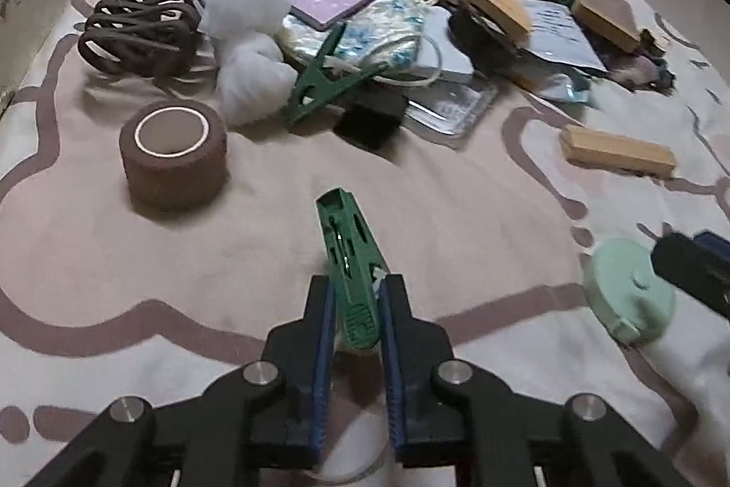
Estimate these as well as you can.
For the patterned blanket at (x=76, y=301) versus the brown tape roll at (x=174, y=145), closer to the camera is the patterned blanket.
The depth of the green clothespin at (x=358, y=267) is 12 cm.
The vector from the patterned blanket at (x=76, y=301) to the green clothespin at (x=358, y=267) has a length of 10 cm.
